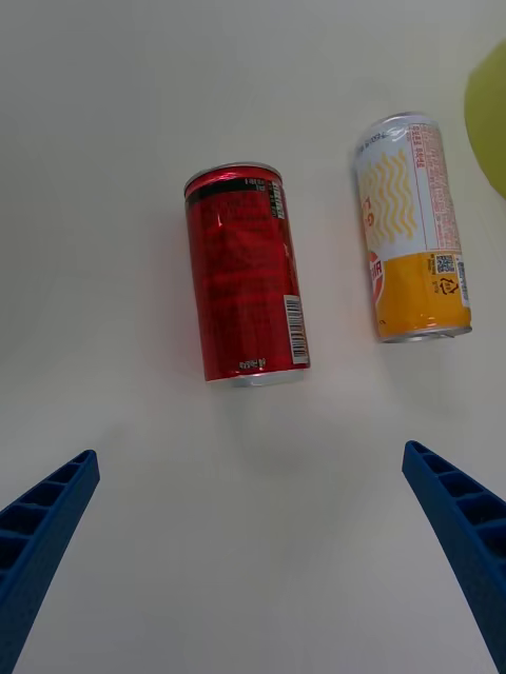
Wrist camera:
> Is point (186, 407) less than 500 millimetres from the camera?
Yes
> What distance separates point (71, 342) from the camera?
204 millimetres
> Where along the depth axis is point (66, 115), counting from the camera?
222 millimetres
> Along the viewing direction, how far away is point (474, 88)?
329 millimetres
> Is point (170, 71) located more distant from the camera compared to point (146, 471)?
Yes
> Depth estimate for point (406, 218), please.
235 millimetres
